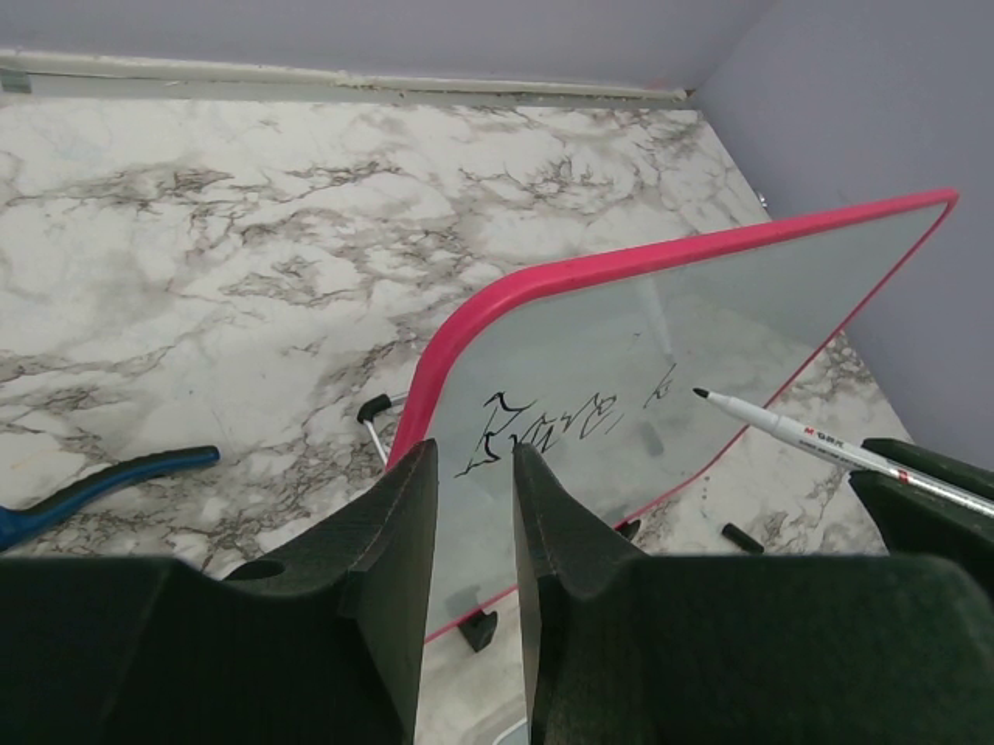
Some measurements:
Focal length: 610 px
How far would my fingertips travel in a straight line to get to the marker seen at (823, 446)? Reply in plain English. Answer: Estimated at 16.4 cm.
How far do the arm's fingertips sit from the whiteboard seen at (584, 373)? Reply in plain English. Answer: The fingertips are 6.2 cm from the whiteboard seen at (584, 373).
